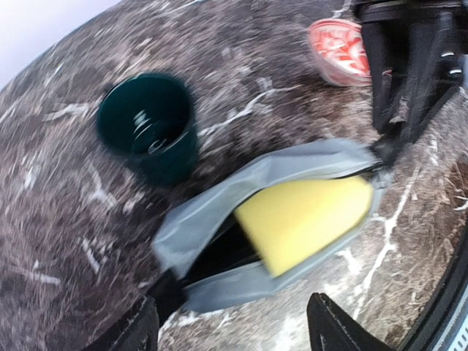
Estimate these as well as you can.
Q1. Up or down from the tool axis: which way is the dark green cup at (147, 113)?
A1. up

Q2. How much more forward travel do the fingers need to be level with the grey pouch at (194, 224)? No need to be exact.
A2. 7 centimetres

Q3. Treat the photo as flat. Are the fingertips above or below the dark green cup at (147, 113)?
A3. below

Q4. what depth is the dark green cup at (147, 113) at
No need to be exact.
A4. 25 centimetres

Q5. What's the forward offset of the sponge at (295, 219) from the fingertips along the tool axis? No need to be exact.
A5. 7 centimetres

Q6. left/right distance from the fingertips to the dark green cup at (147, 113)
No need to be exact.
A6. 9 centimetres to the left

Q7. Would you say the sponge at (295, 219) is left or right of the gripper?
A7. right

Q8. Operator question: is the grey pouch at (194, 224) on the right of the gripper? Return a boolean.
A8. false

